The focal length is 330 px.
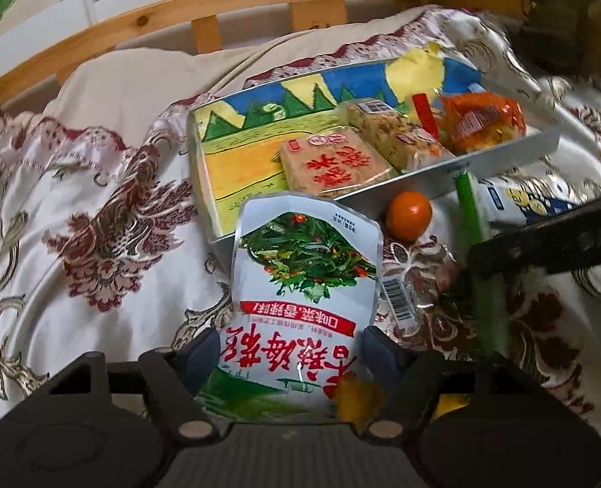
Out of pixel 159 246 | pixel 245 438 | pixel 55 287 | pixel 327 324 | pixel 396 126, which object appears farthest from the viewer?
pixel 396 126

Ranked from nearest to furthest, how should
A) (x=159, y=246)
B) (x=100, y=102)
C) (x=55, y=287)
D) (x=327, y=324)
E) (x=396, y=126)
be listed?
(x=327, y=324) → (x=55, y=287) → (x=159, y=246) → (x=396, y=126) → (x=100, y=102)

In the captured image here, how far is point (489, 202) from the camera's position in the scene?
0.210m

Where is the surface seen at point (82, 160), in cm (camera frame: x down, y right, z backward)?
(-9.8, -24.7, -30.0)

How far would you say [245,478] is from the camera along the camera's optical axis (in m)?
0.044

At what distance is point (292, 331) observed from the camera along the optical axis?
141 millimetres

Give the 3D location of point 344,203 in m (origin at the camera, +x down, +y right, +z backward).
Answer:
(-0.025, 0.028, -0.203)

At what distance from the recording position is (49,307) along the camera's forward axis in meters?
0.159

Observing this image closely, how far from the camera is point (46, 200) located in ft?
0.766

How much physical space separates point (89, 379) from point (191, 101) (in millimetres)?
387

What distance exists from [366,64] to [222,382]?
42.0 centimetres

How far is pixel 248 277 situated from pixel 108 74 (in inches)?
17.51

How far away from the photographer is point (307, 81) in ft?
1.259

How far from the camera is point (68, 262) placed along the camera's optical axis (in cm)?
18.0

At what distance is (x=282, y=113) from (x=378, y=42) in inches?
9.90

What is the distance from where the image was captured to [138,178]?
26.7 centimetres

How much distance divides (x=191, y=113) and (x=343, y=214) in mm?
269

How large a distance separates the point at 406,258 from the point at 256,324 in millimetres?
104

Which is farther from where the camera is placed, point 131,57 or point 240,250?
point 131,57

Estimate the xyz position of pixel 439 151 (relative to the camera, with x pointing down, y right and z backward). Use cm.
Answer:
(-7.2, 10.7, -22.7)

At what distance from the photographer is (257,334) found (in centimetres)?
14.2

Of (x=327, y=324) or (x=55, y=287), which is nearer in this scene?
(x=327, y=324)

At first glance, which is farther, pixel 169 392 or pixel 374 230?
pixel 374 230
